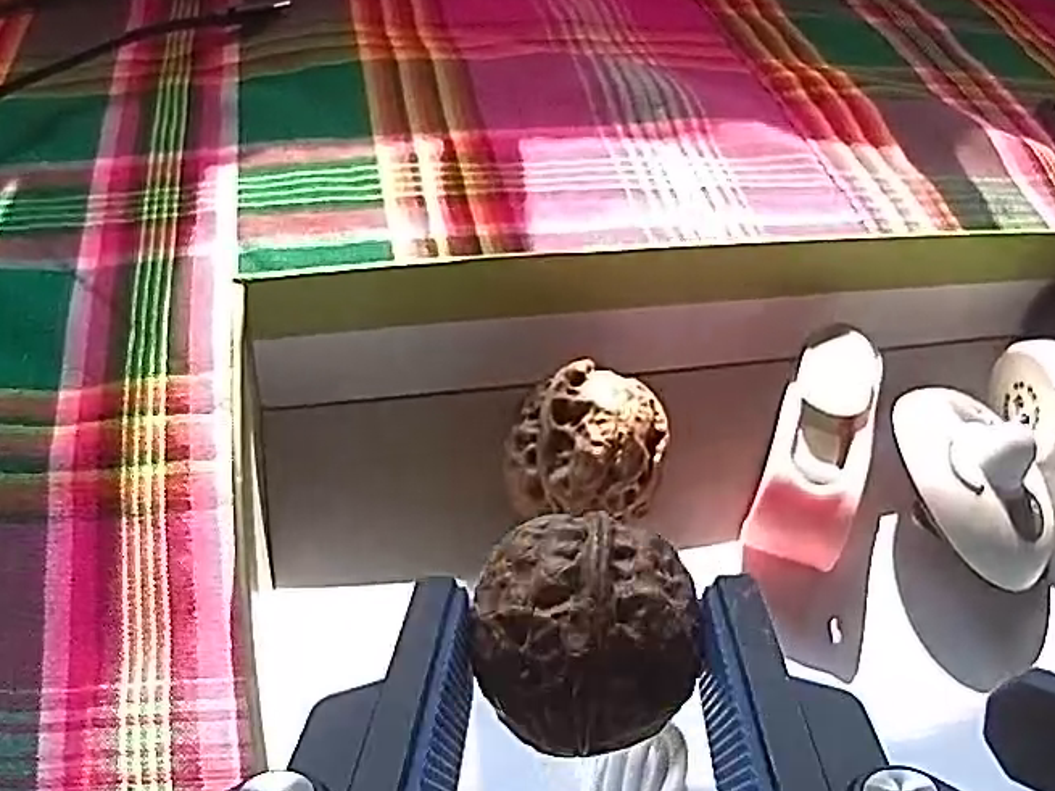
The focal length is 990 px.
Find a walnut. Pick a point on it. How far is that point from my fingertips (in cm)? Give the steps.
Where the fingertips would meet: pixel (579, 610), depth ~ 13.1 cm
Walnut: pixel (587, 650), depth ~ 10.9 cm
Ahead = object depth - fingertip depth = 10.9 - 13.1 = -2.2 cm
Right of the fingertips ~ 0.1 cm
Down from the fingertips ~ -0.1 cm
Straight-line distance = sqrt(ahead**2 + right**2 + down**2) = sqrt((-2.2)**2 + 0.1**2 + (-0.1)**2) = 2.2 cm
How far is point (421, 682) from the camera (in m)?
0.096
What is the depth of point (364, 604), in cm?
16.2
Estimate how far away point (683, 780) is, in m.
0.146
